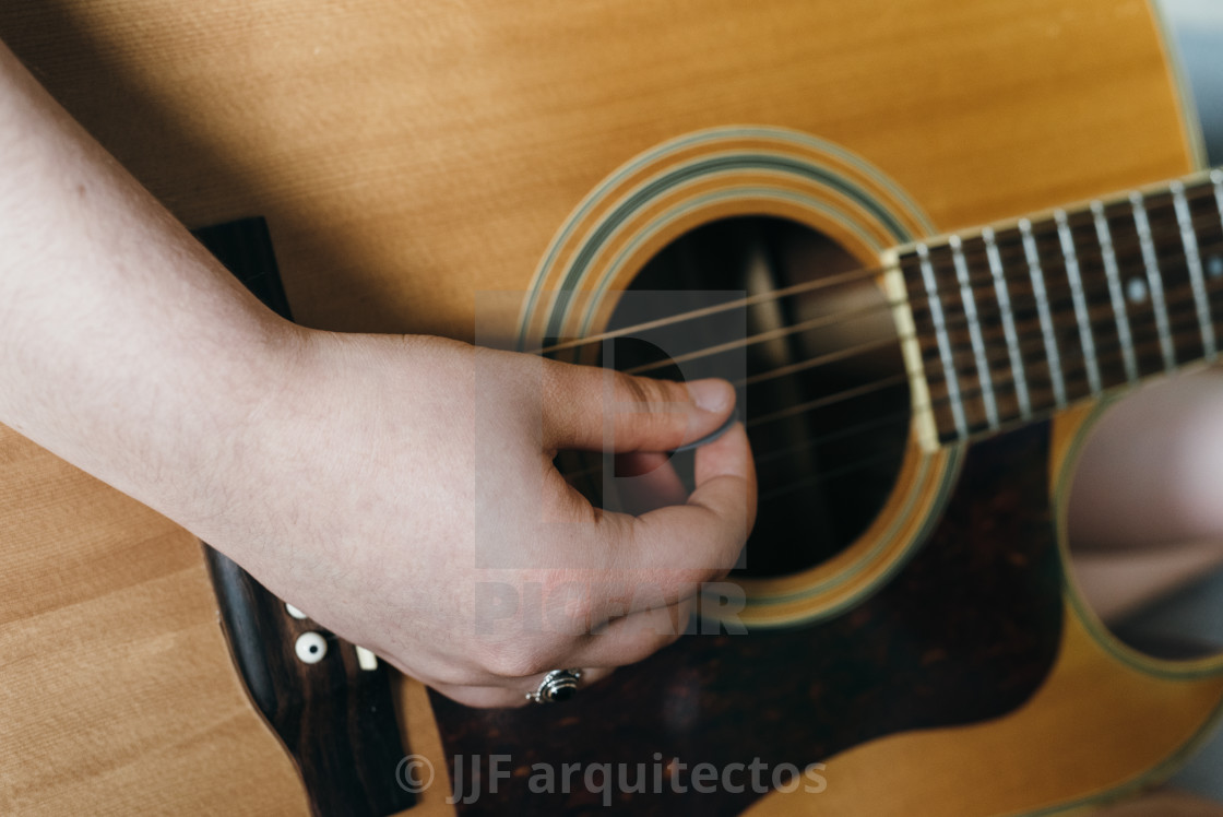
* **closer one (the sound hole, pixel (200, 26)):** Pixel (200, 26)
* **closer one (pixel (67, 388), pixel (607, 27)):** Pixel (67, 388)
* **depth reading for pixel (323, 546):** 17.2 centimeters
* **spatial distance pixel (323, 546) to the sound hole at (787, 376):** 13.3 centimeters
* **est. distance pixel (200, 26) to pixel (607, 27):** 9.6 centimeters
